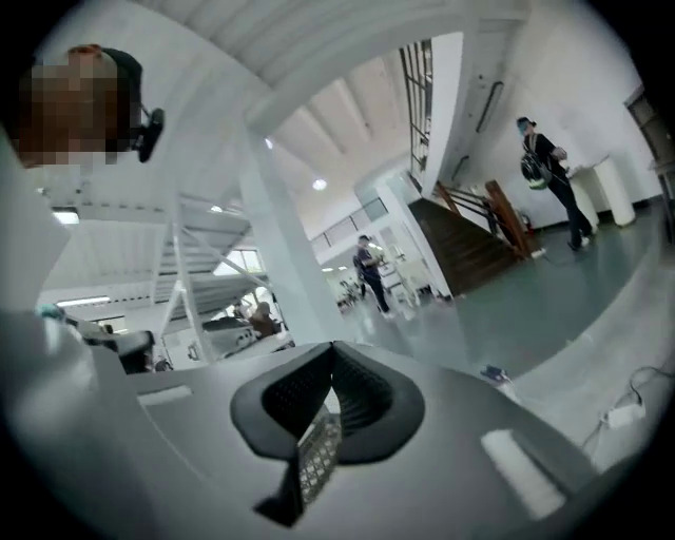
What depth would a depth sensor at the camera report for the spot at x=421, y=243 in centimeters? 235 cm
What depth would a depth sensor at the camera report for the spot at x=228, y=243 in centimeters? 128 cm
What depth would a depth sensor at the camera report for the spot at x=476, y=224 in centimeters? 285 cm
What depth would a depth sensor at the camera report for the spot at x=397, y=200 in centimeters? 249 cm
